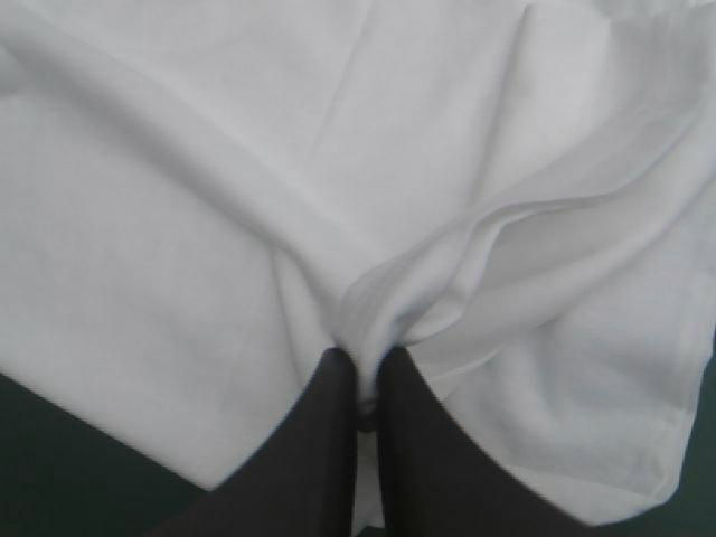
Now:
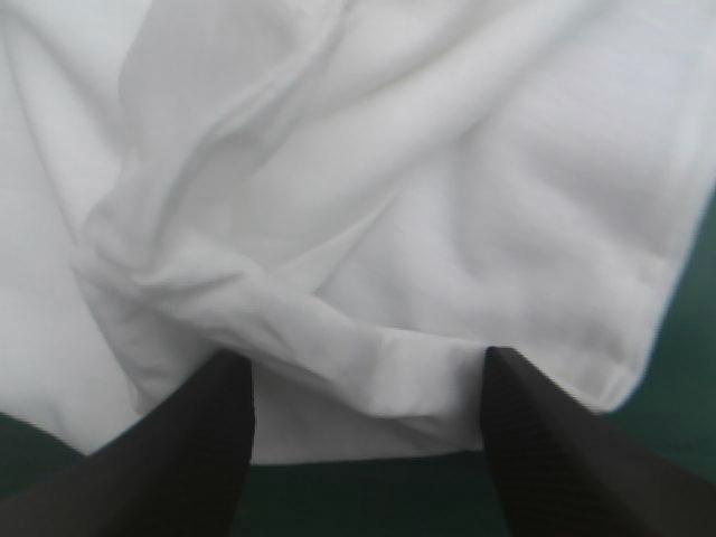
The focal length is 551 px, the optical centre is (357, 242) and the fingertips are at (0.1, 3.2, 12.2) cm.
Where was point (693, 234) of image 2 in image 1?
[697, 395]
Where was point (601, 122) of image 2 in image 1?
[630, 325]
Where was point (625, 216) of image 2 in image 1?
[653, 382]
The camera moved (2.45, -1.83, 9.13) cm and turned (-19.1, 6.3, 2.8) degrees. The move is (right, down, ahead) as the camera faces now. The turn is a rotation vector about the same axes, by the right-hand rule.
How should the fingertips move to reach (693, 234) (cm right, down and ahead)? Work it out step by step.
In image 1: (697, 395)
Lens distortion: small
Corrected for the turn = (697, 395) rotated by (19.1, -6.3, -2.8) degrees = (612, 190)
Parallax in x = 612 - 693 = -81 px
Pixels from centre = 612 - 357 = 255 px
Depth = (focal length * move right - pixels from centre * move ahead) / parallax = (551 * 2.45 - 255 * 9.13) / (-81) = (1349.95 - 2328.15) / (-81) = -978.2 / (-81) = 12.1 cm
Right of the camera = (x - centre x) * depth / focal length = (693 - 357) * 12.1 / 551 = 7.4 cm
Down from the camera = (y - centre y) * depth / focal length = (234 - 242) * 12.1 / 551 = -0.2 cm
Offset = (right, down, depth) - fingertips = (7.4, -0.2, 12.1) - (0.1, 3.2, 12.2) = (7.3, -3.4, -0.1) cm
Between the fingers? no
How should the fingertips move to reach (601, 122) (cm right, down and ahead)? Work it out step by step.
In image 1: (630, 325)
Lens distortion: small
Corrected for the turn = (630, 325) rotated by (19.1, -6.3, -2.8) degrees = (559, 128)
Parallax in x = 559 - 601 = -42 px
Pixels from centre = 559 - 357 = 202 px
Depth = (focal length * move right - pixels from centre * move ahead) / parallax = (551 * 2.45 - 202 * 9.13) / (-42) = (1349.95 - 1844.26) / (-42) = -494.31 / (-42) = 11.8 cm
Right of the camera = (x - centre x) * depth / focal length = (601 - 357) * 11.8 / 551 = 5.2 cm
Down from the camera = (y - centre y) * depth / focal length = (122 - 242) * 11.8 / 551 = -2.6 cm
Offset = (right, down, depth) - fingertips = (5.2, -2.6, 11.8) - (0.1, 3.2, 12.2) = (5.1, -5.8, -0.4) cm
Between the fingers? no
